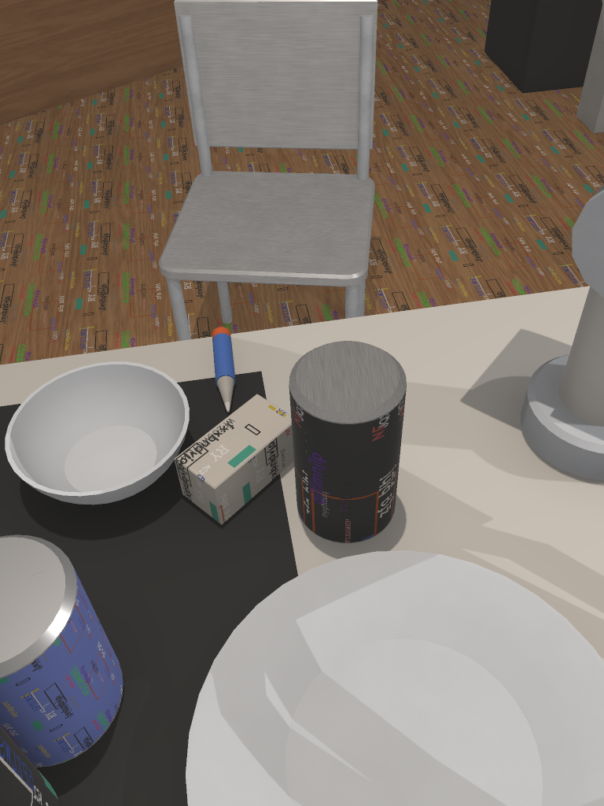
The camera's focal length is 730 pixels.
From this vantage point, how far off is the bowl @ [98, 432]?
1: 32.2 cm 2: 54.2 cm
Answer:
2: 54.2 cm
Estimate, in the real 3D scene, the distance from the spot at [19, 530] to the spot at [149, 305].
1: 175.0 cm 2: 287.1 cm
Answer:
1: 175.0 cm
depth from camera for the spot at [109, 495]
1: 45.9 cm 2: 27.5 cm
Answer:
1: 45.9 cm
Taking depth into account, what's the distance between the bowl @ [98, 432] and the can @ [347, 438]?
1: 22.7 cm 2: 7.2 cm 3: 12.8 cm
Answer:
1: 22.7 cm
